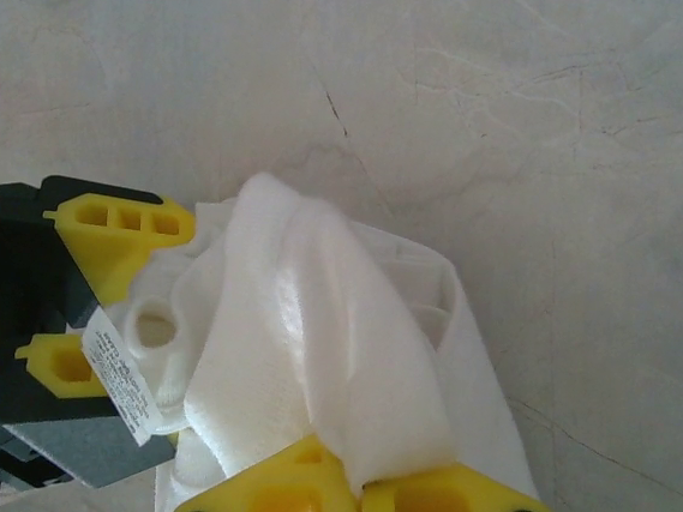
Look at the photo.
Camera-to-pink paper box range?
This photo doesn't show any pink paper box.
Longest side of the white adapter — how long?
This photo doesn't show any white adapter.
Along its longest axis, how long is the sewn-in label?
34 millimeters
